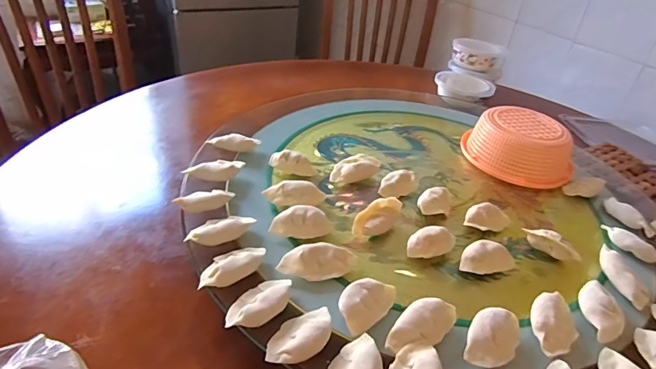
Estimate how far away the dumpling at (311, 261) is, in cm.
44.9
